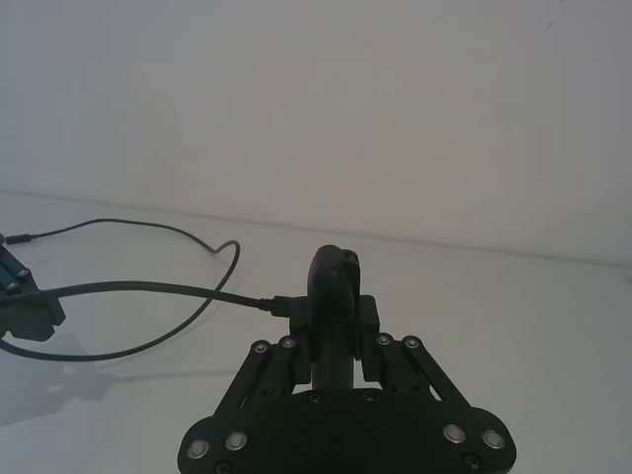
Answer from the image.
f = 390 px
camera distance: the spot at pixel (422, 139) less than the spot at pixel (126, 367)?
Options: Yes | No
No
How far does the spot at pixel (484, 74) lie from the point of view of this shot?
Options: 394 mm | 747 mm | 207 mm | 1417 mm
394 mm
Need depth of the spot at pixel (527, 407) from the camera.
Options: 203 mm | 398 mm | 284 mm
284 mm
